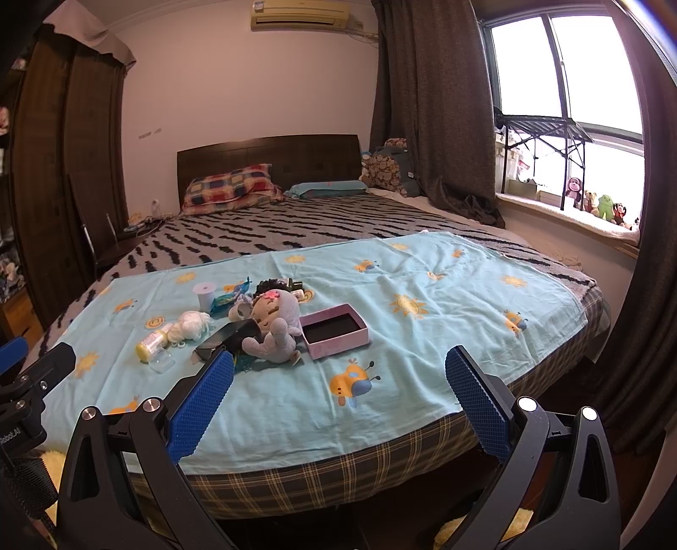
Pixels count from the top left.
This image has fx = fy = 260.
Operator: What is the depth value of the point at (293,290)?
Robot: approximately 0.47 m
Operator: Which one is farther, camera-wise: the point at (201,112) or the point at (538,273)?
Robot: the point at (201,112)
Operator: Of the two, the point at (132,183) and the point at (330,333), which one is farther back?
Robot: the point at (132,183)
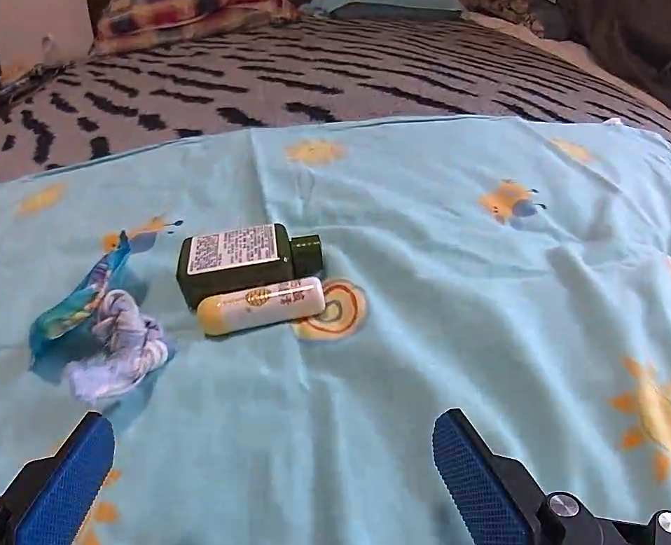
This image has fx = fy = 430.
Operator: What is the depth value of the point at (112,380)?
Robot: approximately 0.18 m
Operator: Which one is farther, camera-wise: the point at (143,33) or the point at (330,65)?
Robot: the point at (143,33)
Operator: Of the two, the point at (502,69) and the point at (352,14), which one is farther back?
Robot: the point at (352,14)
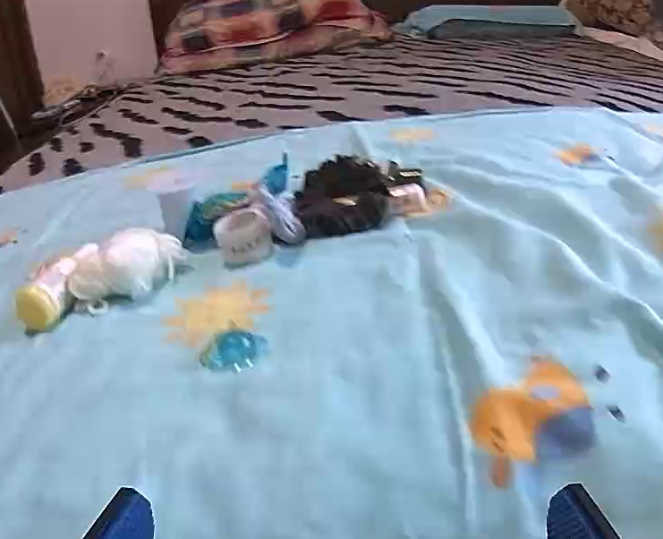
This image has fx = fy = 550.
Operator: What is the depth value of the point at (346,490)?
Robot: approximately 0.18 m
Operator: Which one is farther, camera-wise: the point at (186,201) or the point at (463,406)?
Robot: the point at (186,201)
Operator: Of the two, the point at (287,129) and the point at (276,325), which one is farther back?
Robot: the point at (287,129)
